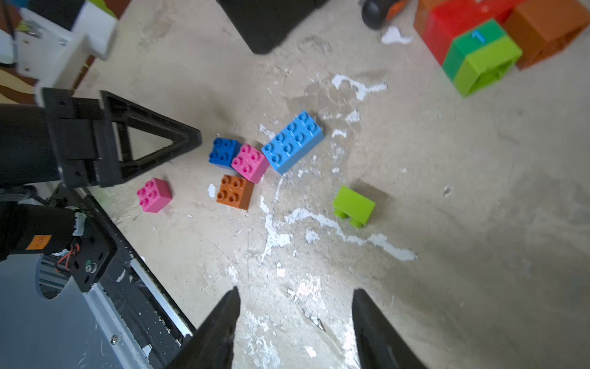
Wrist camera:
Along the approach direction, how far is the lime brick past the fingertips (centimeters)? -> 8.8
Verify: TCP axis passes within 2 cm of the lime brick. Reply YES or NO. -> NO
